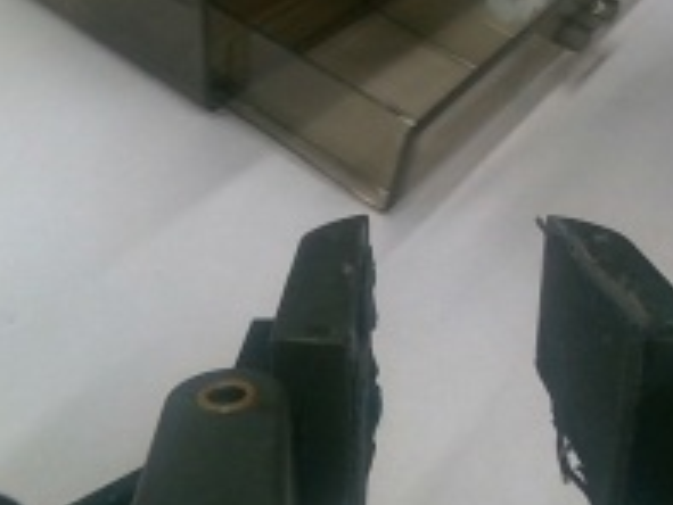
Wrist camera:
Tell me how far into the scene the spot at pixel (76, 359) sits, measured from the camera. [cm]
16.7 centimeters.
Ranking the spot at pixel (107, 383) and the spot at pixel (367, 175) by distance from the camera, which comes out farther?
The spot at pixel (367, 175).
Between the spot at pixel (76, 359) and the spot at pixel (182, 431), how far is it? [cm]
11.0 centimeters.
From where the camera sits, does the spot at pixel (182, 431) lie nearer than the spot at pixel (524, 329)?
Yes.
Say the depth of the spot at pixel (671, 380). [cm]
7.1 centimeters.
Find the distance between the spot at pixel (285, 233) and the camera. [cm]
19.8 centimeters.
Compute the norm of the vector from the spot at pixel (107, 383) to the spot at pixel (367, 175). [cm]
8.7 centimeters.
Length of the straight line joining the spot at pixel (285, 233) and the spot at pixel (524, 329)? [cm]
6.7 centimeters.
